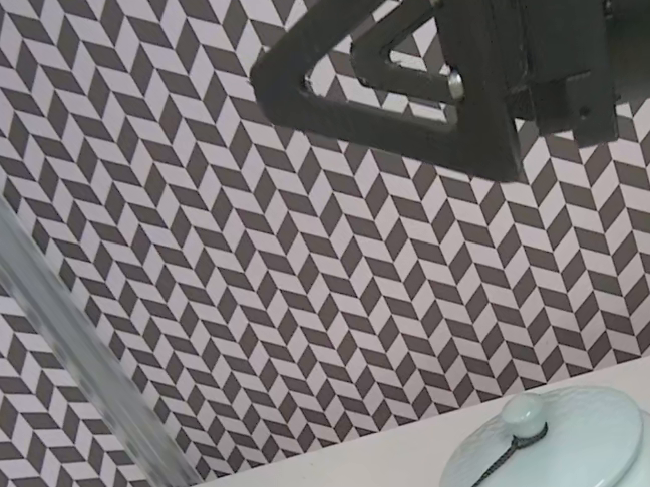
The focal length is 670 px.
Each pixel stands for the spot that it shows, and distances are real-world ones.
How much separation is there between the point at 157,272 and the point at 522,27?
635 mm

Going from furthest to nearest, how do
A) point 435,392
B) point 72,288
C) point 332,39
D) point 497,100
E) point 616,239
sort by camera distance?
point 72,288 → point 435,392 → point 616,239 → point 332,39 → point 497,100

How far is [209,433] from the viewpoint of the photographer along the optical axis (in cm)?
83.1

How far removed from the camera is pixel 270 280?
72.6cm

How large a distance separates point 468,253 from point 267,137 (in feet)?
0.68

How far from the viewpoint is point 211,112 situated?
0.69 m

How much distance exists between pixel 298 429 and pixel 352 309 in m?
0.17

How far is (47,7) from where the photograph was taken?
708 millimetres

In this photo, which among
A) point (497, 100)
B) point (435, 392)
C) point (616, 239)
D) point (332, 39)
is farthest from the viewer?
point (435, 392)

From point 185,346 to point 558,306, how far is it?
1.364 ft

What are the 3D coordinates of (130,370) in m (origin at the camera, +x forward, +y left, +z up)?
(0.836, 0.212, -0.144)

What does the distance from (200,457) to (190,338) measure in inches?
6.19

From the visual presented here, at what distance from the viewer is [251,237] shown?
717mm

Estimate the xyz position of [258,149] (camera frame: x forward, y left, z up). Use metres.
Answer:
(0.680, 0.052, 0.074)

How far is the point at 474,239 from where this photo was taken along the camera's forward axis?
0.63 metres

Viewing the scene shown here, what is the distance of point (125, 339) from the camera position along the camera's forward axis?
82.0cm

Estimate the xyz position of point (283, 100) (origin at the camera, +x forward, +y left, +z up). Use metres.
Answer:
(0.218, 0.009, 0.037)

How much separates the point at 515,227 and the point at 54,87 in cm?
44.1

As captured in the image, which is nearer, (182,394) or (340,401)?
(340,401)

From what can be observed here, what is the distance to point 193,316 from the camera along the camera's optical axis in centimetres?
77.9

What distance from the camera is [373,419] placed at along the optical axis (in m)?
0.74

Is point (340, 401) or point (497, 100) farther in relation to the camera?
point (340, 401)
